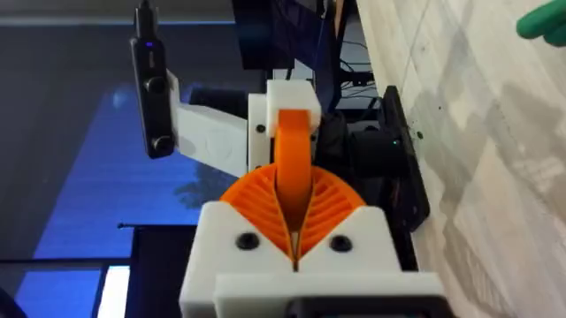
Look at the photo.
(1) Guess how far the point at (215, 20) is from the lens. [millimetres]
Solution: 3077 millimetres.
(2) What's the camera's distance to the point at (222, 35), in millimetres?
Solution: 3030 millimetres from the camera.
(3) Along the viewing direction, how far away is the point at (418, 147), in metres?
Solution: The depth is 0.388 metres.
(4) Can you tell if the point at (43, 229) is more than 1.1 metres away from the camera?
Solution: Yep
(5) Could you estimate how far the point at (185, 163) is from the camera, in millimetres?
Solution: Close to 2444 millimetres.
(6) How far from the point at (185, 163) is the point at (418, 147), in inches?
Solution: The distance is about 88.8 inches.
